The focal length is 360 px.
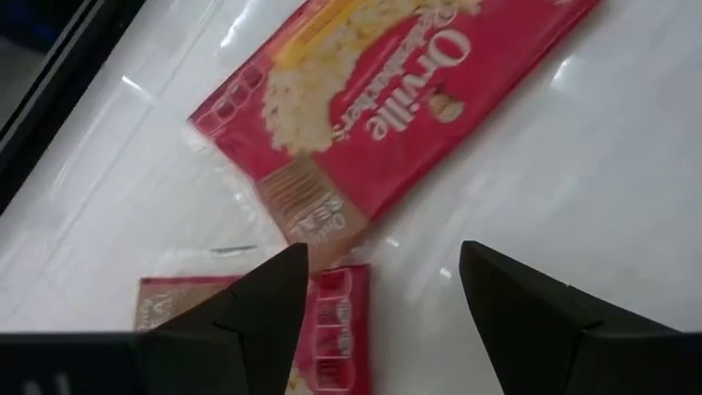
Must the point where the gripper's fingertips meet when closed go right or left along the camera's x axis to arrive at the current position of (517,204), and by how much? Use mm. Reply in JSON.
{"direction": "right", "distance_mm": 48}

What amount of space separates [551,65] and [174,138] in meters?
0.18

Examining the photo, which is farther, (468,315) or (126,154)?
(126,154)

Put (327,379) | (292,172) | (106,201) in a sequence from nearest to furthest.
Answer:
(327,379), (292,172), (106,201)

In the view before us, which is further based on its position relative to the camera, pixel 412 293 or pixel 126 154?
pixel 126 154

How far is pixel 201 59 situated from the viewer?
7.68 inches

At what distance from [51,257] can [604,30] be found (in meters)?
0.28

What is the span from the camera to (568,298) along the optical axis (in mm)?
67

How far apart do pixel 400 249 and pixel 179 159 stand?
0.12 m

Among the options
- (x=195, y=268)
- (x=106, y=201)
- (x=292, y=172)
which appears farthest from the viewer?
(x=106, y=201)

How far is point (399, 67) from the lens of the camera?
136 millimetres

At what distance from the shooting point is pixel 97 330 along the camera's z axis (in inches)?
6.82

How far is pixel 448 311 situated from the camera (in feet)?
0.40

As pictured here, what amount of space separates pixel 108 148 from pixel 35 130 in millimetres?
54

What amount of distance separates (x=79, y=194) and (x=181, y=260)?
0.09 metres

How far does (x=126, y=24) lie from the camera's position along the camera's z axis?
221mm

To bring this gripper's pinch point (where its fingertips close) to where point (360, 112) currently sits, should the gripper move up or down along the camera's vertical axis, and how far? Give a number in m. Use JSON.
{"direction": "up", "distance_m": 0.053}

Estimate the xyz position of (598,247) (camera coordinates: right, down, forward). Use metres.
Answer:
(0.080, 0.015, 0.115)

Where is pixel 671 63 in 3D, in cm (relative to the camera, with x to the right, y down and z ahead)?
(11.1, -4.8, 12.2)

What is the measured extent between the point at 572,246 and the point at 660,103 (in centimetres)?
5.8

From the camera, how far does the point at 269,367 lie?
7.3 cm

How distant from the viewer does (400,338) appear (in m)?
0.13

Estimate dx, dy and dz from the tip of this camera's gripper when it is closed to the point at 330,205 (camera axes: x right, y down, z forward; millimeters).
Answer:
(-18, -18, 17)

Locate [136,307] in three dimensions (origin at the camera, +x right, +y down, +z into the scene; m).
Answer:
(-0.096, 0.047, 0.155)

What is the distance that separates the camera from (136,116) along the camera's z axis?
19.9 centimetres

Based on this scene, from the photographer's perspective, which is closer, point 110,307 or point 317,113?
point 317,113

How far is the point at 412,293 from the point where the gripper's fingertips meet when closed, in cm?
2.6
